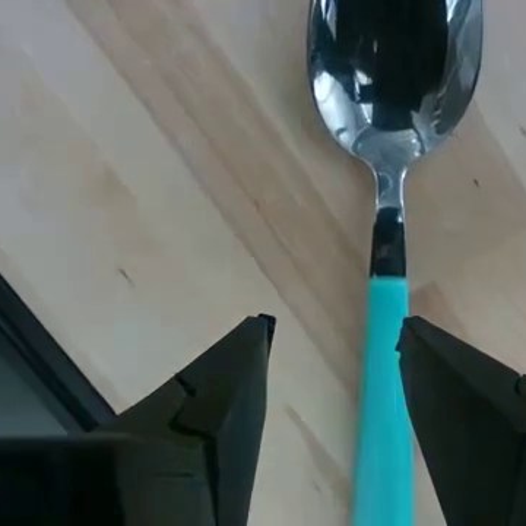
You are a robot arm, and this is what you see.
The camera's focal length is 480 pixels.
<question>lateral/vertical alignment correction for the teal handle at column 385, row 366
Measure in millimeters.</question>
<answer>13 mm to the right, 16 mm down</answer>
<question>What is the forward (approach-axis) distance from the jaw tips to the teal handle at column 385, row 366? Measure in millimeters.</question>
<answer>About 14 mm</answer>
